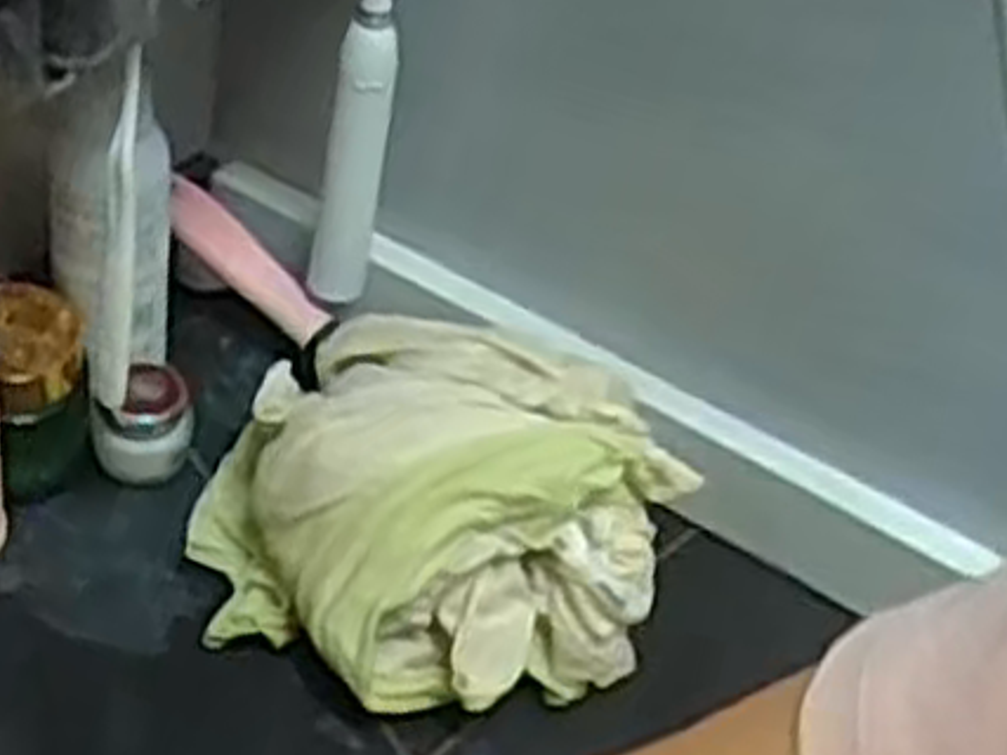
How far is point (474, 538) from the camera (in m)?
0.58
